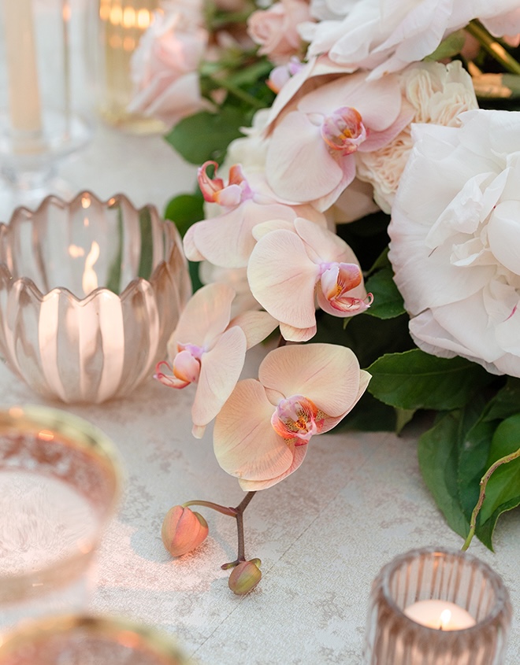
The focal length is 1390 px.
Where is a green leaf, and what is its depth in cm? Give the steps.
Position in the image: (444, 467)
Edges: (440, 419), (454, 530)
Size in the image = √((454 - 440)² + (530 - 419)²) = 112 px
True size ≈ 5.6 cm
Distance = focal length × true size / size in the image = 1390 × 5.6 / 112 = 69.5 cm
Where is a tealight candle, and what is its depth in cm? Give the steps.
Position in the image: (440, 615)
Edges: (405, 609), (474, 621)
Size in the image = √((474 - 405)² + (621 - 609)²) = 70 px
True size ≈ 2.8 cm
Distance = focal length × true size / size in the image = 1390 × 2.8 / 70 = 55.6 cm
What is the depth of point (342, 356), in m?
0.636
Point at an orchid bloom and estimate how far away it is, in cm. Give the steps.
Position in the image: (284, 411)
Edges: (224, 470), (349, 349)
Size in the image = √((349 - 224)² + (470 - 349)²) = 174 px
True size ≈ 7.9 cm
Distance = focal length × true size / size in the image = 1390 × 7.9 / 174 = 63.1 cm
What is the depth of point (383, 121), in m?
0.682
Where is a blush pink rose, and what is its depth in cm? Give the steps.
Position in the image: (169, 69)
Edges: (162, 120), (176, 11)
Size in the image = √((176 - 162)² + (120 - 11)²) = 110 px
True size ≈ 7.1 cm
Distance = focal length × true size / size in the image = 1390 × 7.1 / 110 = 89.7 cm
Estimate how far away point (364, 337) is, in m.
0.721
